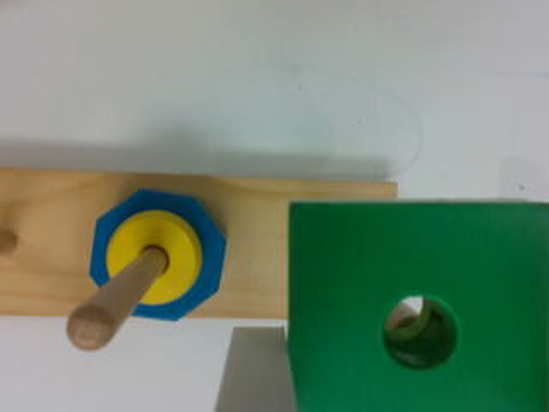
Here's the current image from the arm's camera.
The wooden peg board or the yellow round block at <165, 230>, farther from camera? wooden peg board
